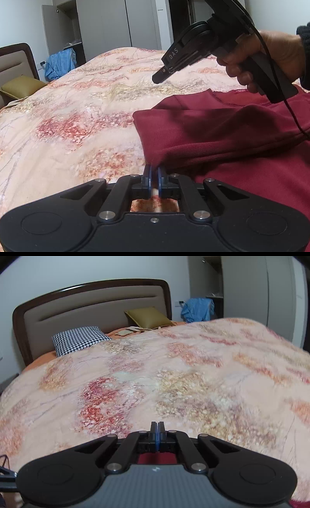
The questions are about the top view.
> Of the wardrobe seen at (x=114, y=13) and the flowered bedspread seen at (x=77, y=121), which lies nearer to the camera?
The flowered bedspread
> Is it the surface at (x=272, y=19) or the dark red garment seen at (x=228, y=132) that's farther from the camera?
The surface at (x=272, y=19)
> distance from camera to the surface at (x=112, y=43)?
233.8 cm
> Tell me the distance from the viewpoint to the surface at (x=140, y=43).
238.2 cm
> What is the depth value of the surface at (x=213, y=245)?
4.1 cm
